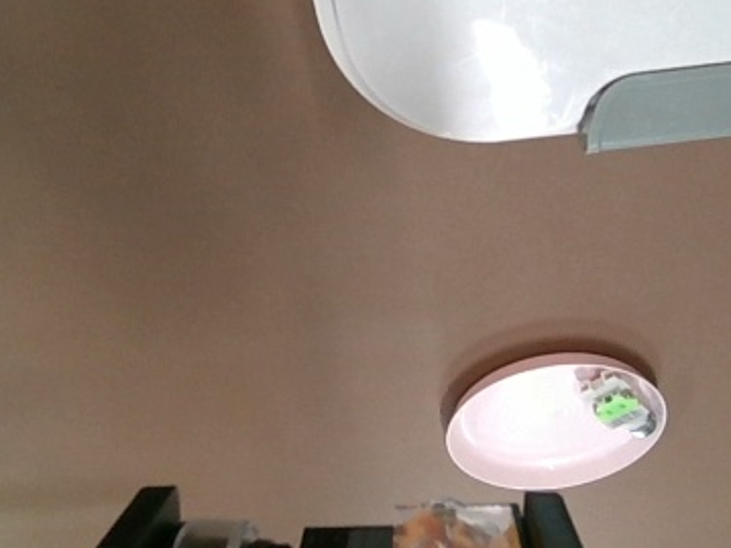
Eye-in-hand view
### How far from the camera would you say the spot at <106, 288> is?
~54.8 cm.

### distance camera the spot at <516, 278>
~54.8 cm.

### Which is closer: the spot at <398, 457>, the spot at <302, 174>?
The spot at <302, 174>.

